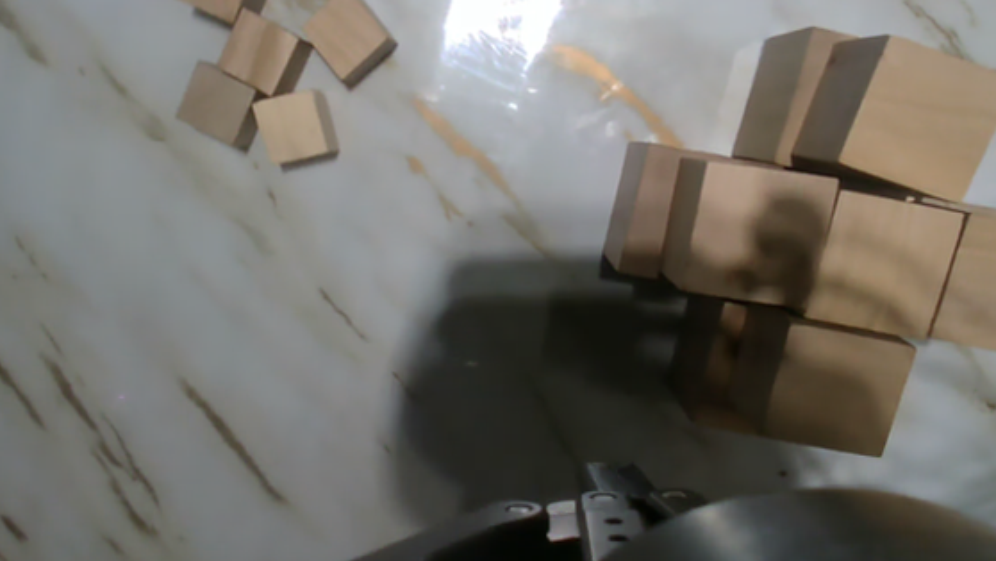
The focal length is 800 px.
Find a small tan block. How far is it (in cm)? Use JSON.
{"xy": [350, 40], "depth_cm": 37.3}
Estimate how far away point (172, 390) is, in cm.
44.1
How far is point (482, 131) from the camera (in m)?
0.406
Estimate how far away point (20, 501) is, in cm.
45.8
